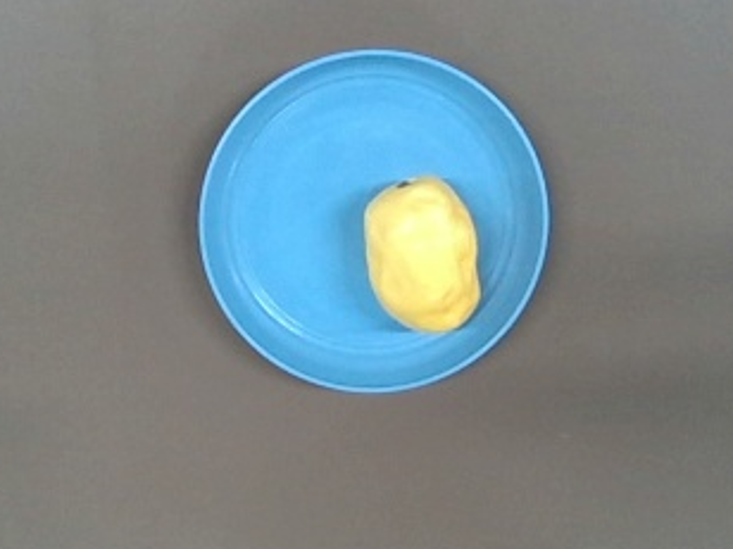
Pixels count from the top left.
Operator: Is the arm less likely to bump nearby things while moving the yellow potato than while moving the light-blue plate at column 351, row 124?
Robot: Yes
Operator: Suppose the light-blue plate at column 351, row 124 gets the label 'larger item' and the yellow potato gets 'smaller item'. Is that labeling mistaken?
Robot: No
